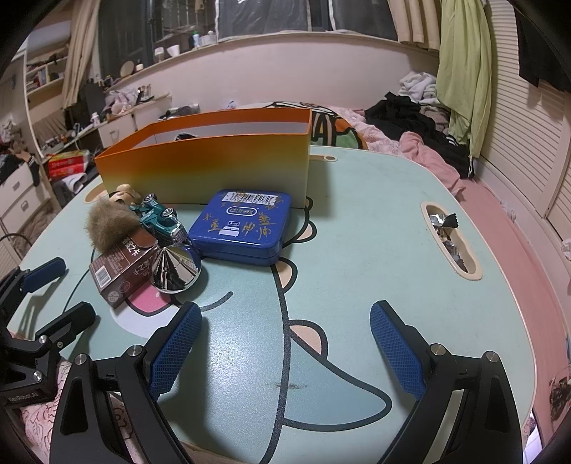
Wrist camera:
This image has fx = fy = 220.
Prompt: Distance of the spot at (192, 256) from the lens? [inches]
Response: 5.1 in.

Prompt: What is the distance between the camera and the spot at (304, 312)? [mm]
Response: It's roughly 121 mm from the lens.

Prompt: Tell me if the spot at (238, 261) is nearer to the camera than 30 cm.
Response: Yes.

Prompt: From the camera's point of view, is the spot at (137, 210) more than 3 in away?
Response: Yes.

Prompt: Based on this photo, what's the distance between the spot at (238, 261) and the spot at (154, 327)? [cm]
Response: Best guess: 7.2 cm.

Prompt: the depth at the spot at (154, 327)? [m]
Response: Roughly 0.110 m from the viewpoint.

